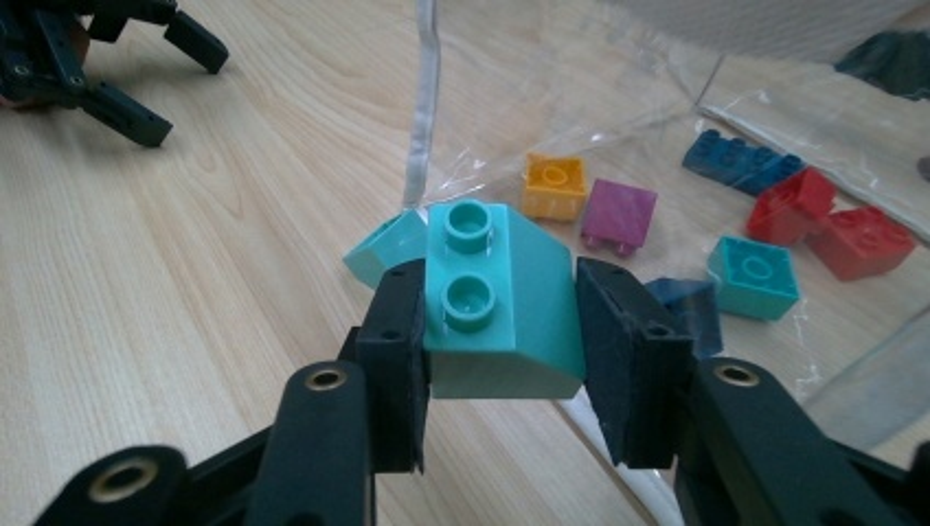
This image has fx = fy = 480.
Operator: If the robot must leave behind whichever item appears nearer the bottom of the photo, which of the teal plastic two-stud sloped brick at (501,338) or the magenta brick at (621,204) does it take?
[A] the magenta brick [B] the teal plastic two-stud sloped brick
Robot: A
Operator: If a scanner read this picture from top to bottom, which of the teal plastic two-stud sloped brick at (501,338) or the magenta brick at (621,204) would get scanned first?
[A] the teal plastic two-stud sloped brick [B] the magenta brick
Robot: B
